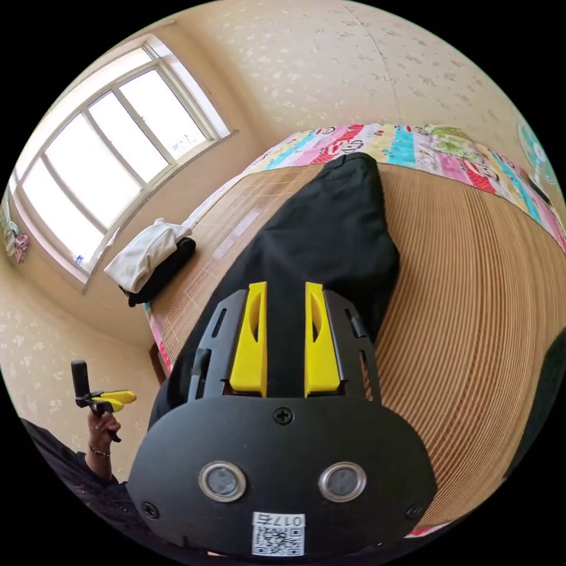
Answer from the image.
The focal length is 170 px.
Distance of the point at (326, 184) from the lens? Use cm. 35.5 cm
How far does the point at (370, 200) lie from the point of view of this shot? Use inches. 10.5 in
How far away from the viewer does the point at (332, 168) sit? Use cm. 38.3 cm
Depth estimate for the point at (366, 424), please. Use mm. 40 mm
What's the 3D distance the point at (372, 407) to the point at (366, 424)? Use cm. 0.7 cm
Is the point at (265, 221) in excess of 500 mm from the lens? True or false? False
